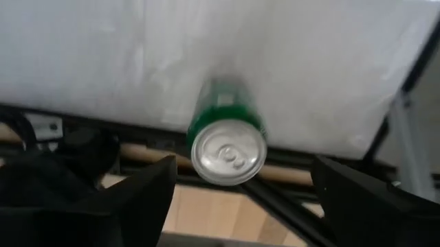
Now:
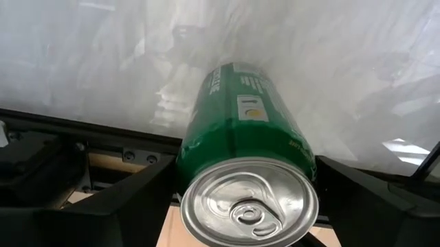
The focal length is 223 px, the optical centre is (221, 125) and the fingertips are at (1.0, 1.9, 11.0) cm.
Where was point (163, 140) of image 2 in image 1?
[176, 133]
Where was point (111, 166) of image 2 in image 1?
[135, 157]
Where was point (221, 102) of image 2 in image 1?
[209, 98]
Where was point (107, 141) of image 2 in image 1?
[135, 135]
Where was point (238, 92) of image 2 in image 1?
[219, 92]
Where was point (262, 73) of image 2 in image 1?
[240, 84]
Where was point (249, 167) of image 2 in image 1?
[226, 126]
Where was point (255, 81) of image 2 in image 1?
[231, 87]
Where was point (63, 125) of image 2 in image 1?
[103, 123]
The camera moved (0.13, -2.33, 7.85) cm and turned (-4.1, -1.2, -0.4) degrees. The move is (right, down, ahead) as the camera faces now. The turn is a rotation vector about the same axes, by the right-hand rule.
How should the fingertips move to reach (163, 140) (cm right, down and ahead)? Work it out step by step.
Match in image 1: (176, 133)
Lens distortion: small
With the camera's turn undone = (176, 133) rotated by (4.1, 1.2, 0.4) degrees = (181, 117)
Disparity in y = 117 - 140 = -23 px
Pixels from centre = 117 - 125 = -8 px
Depth = (focal length × move down - pixels from centre × move ahead) / disparity = (223 × (-2.33) - (-8) × 7.85) / (-23) = (-519.59 - (-62.8)) / (-23) = -456.79 / (-23) = 19.9 cm
Right of the camera = (x - centre x) × depth / focal length = (163 - 221) × 19.9 / 223 = -5.2 cm
Down from the camera = (y - centre y) × depth / focal length = (140 - 125) × 19.9 / 223 = 1.3 cm
Offset = (right, down, depth) - fingertips = (-5.2, 1.3, 19.9) - (1.0, 1.9, 11.0) = (-6.2, -0.6, 8.9) cm
Between the fingers? no
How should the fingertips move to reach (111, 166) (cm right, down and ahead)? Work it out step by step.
Match in image 1: (135, 157)
Lens distortion: small
With the camera's turn undone = (135, 157) rotated by (4.1, 1.2, 0.4) degrees = (141, 140)
Disparity in x = 141 - 111 = 30 px
Pixels from centre = 141 - 221 = -80 px
Depth = (focal length × move right - pixels from centre × move ahead) / disparity = (223 × 0.13 - (-80) × 7.85) / 30 = (28.99 - (-628)) / 30 = 656.99 / 30 = 21.9 cm
Right of the camera = (x - centre x) × depth / focal length = (111 - 221) × 21.9 / 223 = -10.8 cm
Down from the camera = (y - centre y) × depth / focal length = (166 - 125) × 21.9 / 223 = 4.0 cm
Offset = (right, down, depth) - fingertips = (-10.8, 4.0, 21.9) - (1.0, 1.9, 11.0) = (-11.8, 2.1, 10.9) cm
Between the fingers? no
